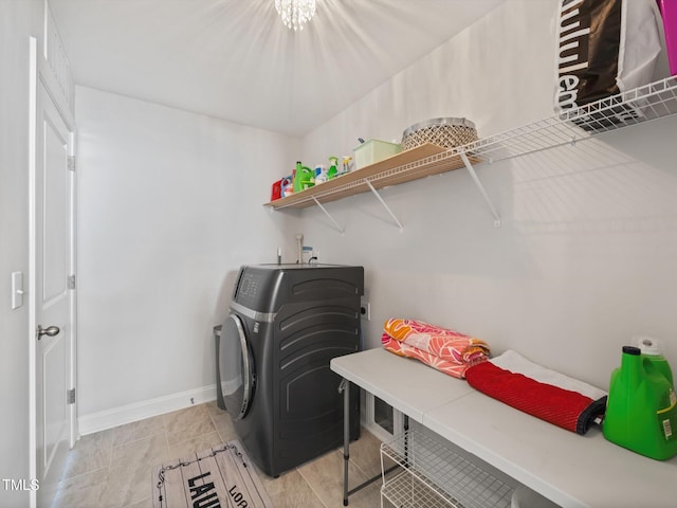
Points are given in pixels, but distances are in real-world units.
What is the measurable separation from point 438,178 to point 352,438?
1799 millimetres

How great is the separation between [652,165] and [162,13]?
221cm

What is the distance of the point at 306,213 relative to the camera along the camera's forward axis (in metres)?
3.07

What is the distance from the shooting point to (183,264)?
8.53 ft

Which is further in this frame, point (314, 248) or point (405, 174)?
point (314, 248)

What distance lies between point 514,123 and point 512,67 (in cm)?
26

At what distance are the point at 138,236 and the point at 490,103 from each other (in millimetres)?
2594

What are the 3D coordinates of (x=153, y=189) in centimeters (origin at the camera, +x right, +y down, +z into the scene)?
(-151, -52, 248)

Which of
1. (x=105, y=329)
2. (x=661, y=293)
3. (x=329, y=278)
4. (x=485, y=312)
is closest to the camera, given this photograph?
(x=661, y=293)

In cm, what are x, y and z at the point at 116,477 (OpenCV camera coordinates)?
(-129, 131, 177)

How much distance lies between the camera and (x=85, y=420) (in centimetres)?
221

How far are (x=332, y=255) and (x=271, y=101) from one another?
1.35m

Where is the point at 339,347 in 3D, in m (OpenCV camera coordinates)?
(0.00, 0.61, 1.97)

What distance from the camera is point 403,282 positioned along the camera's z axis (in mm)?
1956

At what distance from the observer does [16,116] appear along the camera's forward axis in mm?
1070

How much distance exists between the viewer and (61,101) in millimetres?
1739

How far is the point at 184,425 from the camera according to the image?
230 cm

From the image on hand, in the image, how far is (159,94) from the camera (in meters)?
2.33

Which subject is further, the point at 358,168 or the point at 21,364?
the point at 358,168

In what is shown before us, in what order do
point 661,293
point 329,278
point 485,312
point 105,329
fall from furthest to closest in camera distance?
1. point 105,329
2. point 329,278
3. point 485,312
4. point 661,293

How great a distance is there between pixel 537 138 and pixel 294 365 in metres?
1.66

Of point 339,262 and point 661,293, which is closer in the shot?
point 661,293

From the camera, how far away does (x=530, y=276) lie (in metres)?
1.34
